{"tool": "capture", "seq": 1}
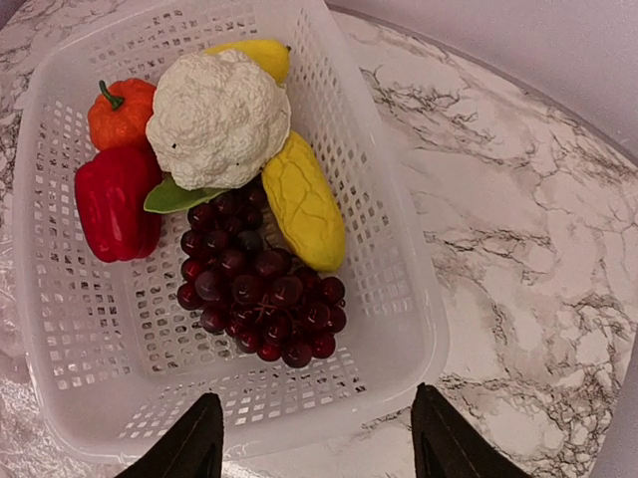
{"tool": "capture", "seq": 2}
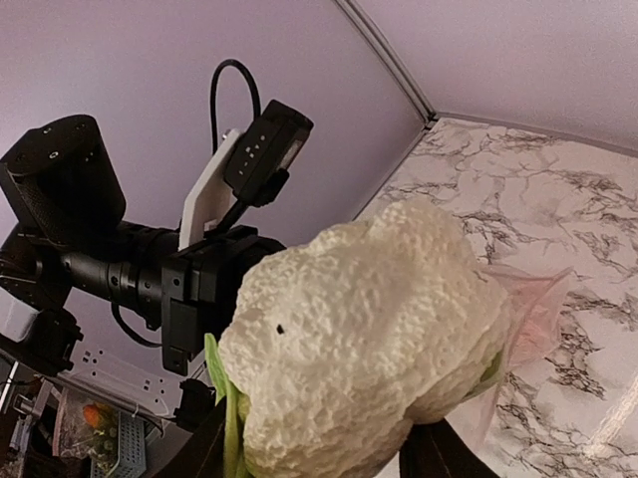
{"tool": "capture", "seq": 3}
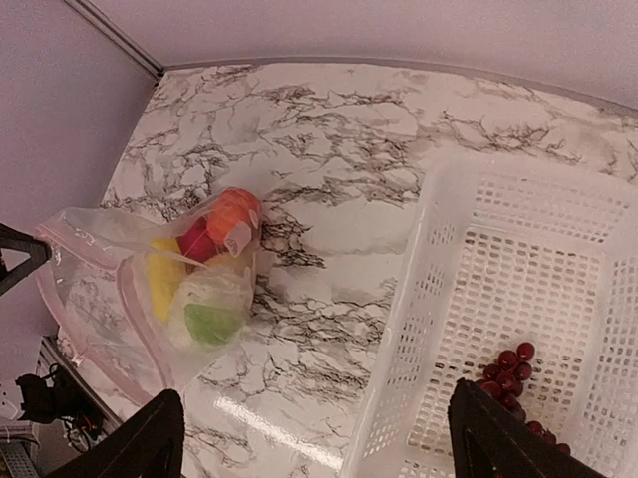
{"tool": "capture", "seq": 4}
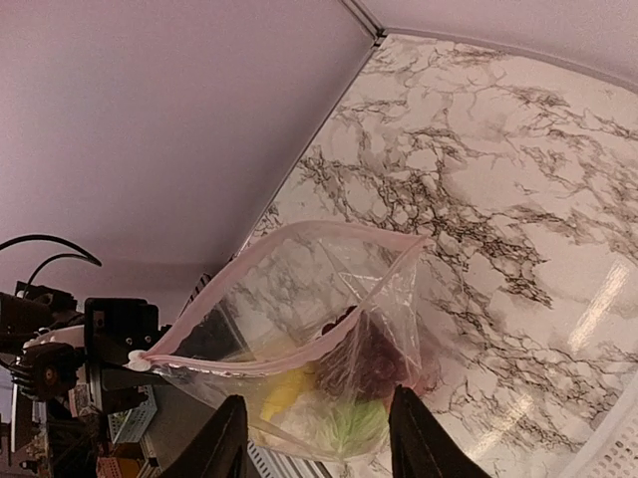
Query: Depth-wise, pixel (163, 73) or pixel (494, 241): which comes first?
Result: pixel (494, 241)
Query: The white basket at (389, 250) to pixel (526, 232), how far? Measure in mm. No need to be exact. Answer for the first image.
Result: approximately 192mm
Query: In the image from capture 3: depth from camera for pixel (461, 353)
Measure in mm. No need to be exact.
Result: approximately 341mm
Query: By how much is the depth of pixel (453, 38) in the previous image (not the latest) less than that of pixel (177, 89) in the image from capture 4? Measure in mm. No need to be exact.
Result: 188mm
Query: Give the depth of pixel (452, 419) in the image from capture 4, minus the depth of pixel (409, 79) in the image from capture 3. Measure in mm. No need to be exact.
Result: -102mm
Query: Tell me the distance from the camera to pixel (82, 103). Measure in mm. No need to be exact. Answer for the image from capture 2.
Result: approximately 483mm
